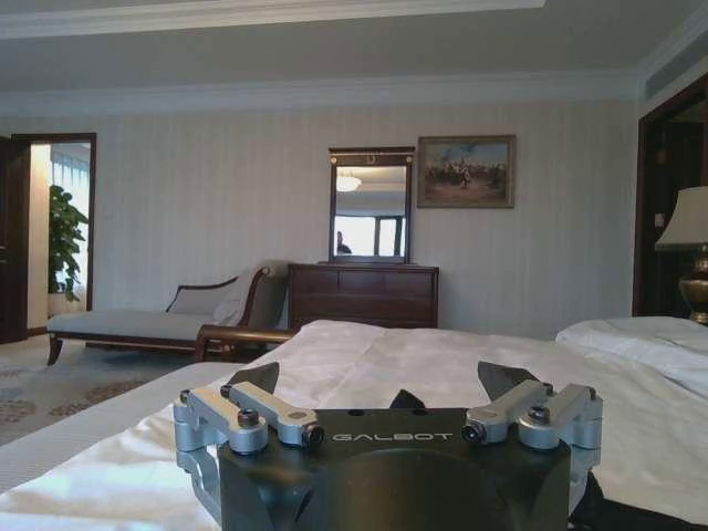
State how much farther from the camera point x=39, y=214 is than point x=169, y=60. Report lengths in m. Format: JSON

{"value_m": 1.04}

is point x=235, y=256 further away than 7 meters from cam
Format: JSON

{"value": false}

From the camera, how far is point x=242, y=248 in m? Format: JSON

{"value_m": 3.92}

